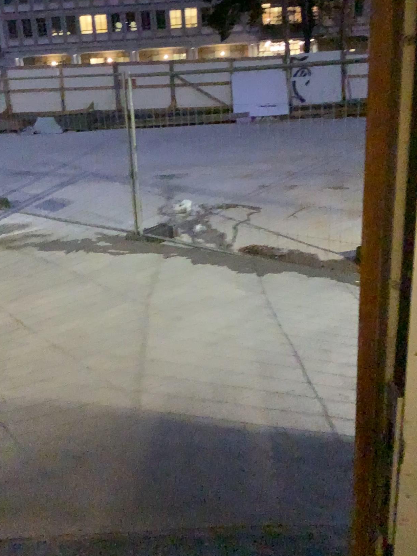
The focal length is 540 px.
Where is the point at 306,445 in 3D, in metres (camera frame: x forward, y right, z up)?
(2.34, 0.42, -0.72)

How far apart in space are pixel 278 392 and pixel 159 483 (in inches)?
34.6

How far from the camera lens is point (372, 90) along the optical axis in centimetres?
62

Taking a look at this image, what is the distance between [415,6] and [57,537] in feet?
6.39

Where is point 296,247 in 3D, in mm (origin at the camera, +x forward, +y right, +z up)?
(4883, 797, 275)

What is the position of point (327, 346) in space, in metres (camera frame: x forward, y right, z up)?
(3.25, 0.71, -0.41)

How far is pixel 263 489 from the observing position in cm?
210

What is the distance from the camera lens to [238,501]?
2040 mm

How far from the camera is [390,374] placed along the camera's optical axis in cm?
67

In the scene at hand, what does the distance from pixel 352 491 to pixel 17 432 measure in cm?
210

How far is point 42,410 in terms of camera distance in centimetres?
275

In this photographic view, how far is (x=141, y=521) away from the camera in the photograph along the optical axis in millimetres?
1954

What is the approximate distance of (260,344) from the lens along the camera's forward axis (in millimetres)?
3366

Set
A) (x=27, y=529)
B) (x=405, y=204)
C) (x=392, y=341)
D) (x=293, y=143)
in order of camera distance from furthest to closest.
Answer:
(x=293, y=143), (x=27, y=529), (x=392, y=341), (x=405, y=204)

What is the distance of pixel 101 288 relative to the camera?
459cm

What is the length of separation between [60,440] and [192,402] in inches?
26.1

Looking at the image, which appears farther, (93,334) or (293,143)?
(293,143)

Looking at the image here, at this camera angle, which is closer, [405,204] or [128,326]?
[405,204]

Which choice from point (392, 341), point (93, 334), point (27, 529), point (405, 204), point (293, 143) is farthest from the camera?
point (293, 143)

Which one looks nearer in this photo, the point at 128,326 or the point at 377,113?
the point at 377,113

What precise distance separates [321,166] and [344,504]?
3.18 meters

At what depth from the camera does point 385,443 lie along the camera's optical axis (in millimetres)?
715

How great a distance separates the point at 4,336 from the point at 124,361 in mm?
1019
